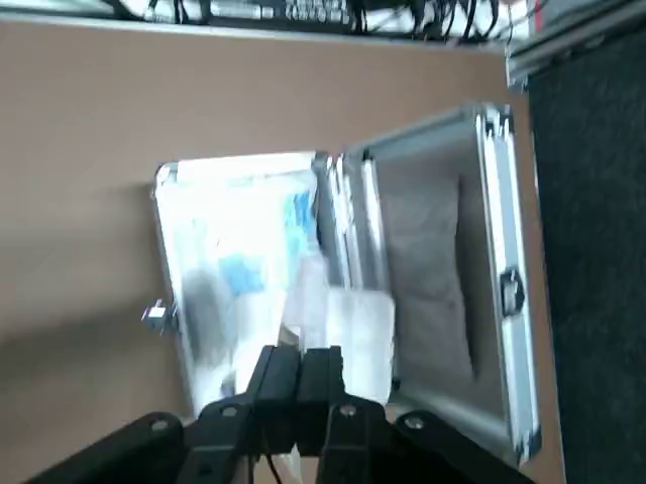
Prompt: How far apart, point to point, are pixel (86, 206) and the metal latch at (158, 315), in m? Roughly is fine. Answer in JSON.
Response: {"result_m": 0.16}

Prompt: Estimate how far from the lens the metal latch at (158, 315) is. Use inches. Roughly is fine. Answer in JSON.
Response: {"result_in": 13}

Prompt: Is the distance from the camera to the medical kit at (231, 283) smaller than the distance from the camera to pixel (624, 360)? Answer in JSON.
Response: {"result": true}

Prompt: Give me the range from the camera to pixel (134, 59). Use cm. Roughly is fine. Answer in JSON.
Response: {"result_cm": 40}

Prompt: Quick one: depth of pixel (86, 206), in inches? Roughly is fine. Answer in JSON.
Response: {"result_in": 15}

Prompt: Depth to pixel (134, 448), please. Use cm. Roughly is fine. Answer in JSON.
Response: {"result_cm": 9}

